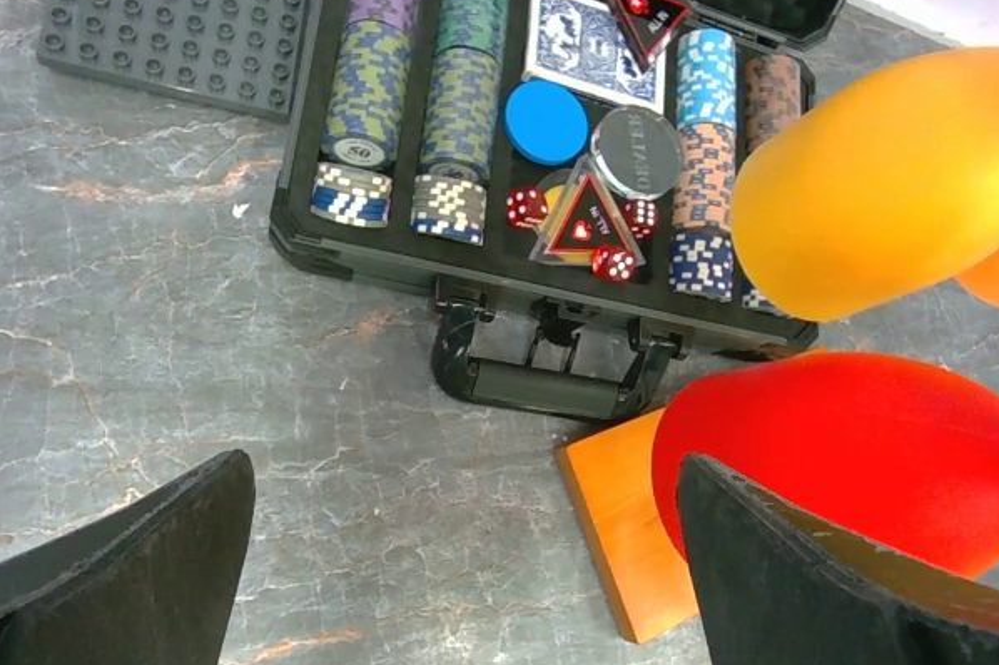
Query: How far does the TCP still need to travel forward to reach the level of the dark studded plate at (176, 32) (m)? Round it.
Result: 0.32
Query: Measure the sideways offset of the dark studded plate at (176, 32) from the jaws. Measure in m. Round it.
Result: left by 0.16
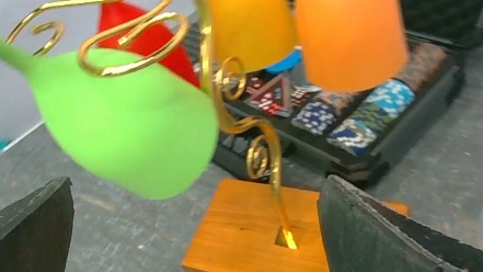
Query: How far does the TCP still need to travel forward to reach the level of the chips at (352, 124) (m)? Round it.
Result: 0.24
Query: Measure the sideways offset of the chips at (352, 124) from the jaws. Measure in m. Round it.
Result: right by 0.16
